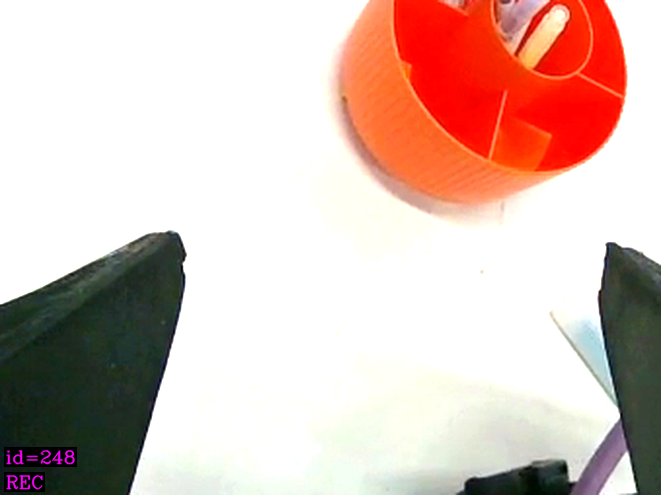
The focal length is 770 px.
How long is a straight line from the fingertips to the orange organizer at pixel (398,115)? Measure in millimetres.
Approximately 248 mm.
